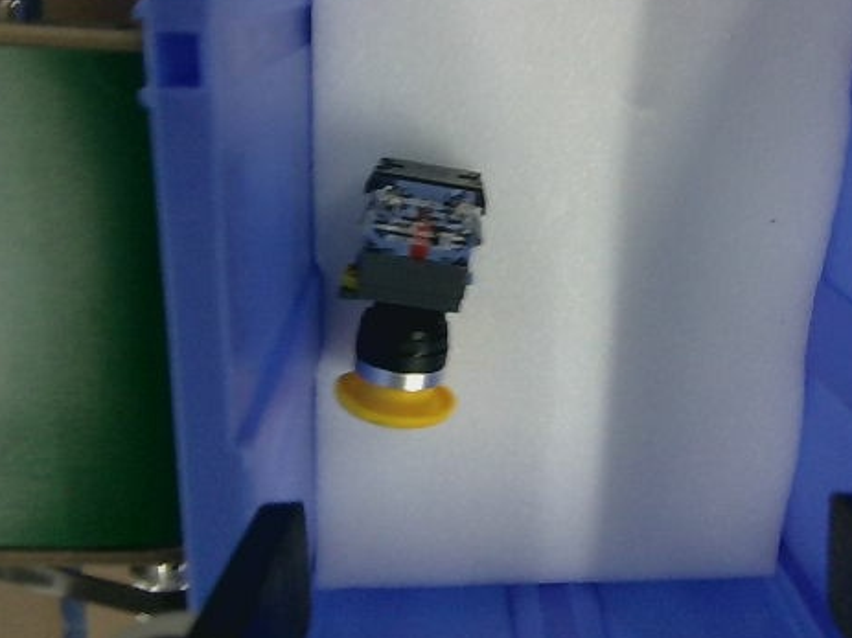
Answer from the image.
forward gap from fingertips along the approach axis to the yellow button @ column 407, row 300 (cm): 10
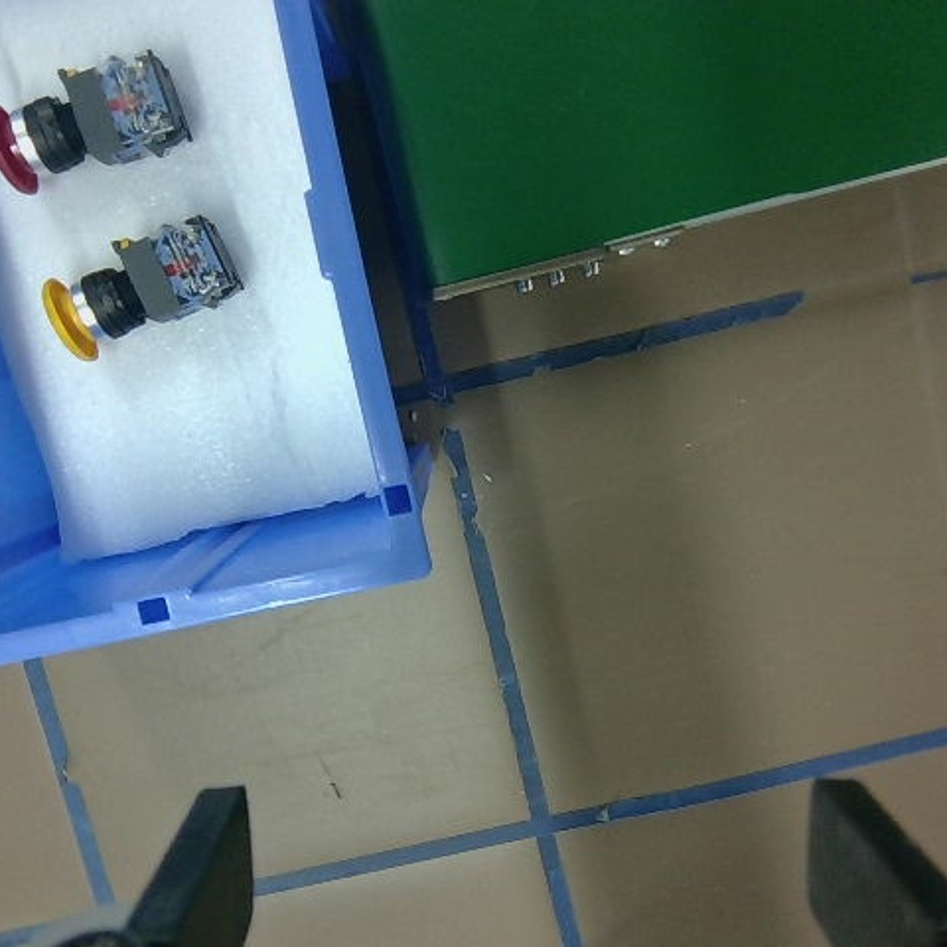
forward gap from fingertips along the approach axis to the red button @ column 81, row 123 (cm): 25
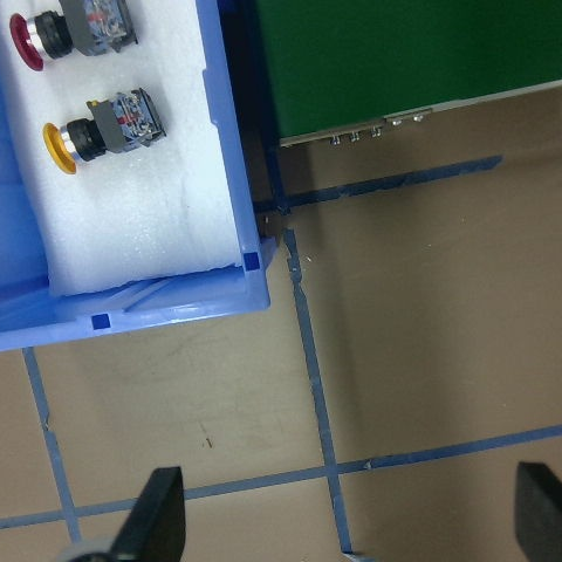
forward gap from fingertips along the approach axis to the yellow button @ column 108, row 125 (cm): 25
